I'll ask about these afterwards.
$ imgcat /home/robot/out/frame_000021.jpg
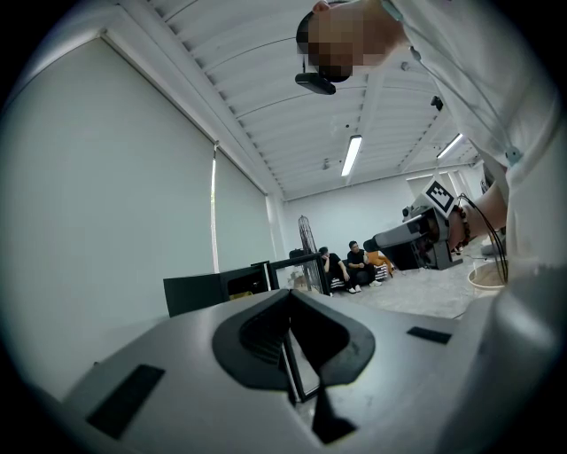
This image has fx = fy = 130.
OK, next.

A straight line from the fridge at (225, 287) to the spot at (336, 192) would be 403cm long.
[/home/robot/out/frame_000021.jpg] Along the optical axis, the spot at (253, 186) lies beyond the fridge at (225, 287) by 217cm.
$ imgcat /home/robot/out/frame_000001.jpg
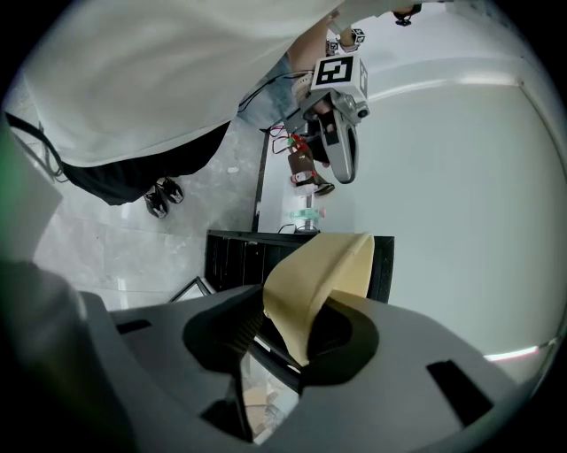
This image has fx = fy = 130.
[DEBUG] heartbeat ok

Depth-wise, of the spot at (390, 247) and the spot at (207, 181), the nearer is the spot at (390, 247).
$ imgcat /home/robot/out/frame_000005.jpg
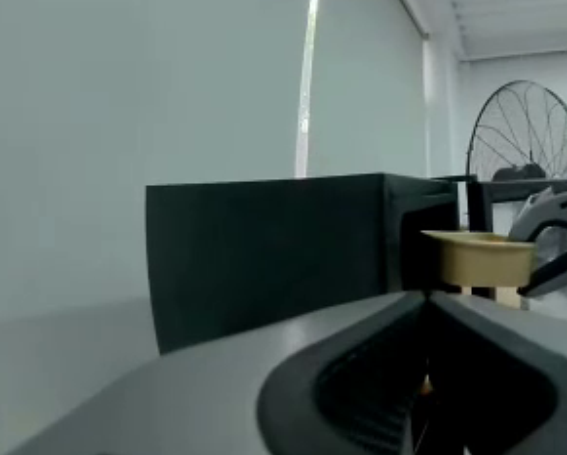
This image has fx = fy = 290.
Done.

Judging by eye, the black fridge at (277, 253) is 28cm from the camera.
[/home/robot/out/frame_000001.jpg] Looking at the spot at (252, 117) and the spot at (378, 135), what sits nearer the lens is the spot at (378, 135).
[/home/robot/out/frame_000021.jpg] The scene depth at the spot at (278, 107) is 147cm.
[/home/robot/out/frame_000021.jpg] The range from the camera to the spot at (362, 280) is 271cm.
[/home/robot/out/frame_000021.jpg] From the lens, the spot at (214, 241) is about 121cm away.
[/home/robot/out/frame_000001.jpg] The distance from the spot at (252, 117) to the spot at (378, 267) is 153cm.
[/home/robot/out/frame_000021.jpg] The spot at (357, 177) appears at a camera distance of 362cm.
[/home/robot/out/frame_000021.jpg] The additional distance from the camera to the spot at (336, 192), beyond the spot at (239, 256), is 226cm.
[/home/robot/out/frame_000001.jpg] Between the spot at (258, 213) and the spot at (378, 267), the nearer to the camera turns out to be the spot at (378, 267).
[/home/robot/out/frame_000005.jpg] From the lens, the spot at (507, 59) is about 240cm away.
